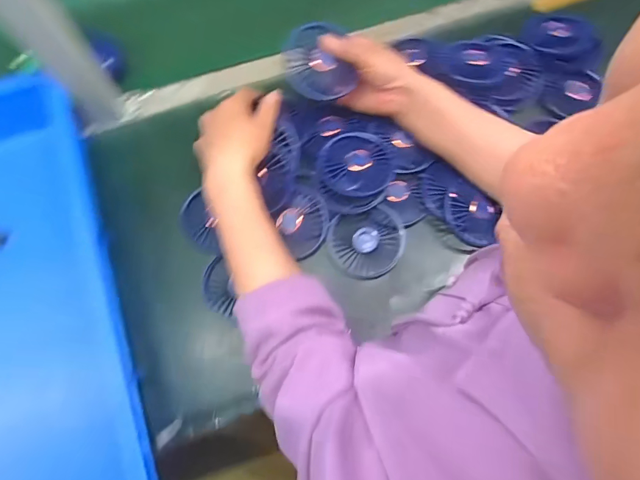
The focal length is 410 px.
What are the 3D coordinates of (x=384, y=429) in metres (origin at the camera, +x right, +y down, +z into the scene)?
(0.034, 0.098, 0.212)

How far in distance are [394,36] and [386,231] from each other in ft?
0.975

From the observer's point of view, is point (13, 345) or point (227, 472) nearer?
point (13, 345)

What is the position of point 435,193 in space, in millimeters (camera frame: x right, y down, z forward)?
(141, -57, 500)

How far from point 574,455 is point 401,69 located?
15.89 inches

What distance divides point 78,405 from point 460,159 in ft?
1.945

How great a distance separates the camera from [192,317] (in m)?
0.513

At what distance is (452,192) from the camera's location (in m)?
0.497

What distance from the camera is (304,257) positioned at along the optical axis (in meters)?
0.494

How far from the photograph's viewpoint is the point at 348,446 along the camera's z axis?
228mm

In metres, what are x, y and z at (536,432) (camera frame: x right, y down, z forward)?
(0.099, 0.088, 0.188)

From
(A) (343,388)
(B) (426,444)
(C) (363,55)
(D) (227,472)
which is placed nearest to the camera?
(B) (426,444)

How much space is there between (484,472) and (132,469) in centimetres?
44.8

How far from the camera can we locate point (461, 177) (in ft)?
1.617

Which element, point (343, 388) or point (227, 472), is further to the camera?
point (227, 472)

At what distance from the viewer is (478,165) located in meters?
0.473

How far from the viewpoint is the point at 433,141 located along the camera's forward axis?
481mm

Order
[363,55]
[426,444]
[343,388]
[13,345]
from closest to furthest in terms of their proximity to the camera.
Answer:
1. [426,444]
2. [343,388]
3. [363,55]
4. [13,345]

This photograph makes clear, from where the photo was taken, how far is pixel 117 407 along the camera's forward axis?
0.547 meters

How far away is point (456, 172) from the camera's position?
494 mm

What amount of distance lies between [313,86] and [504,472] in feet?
1.338

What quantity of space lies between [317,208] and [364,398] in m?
0.274

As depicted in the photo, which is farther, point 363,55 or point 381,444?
point 363,55
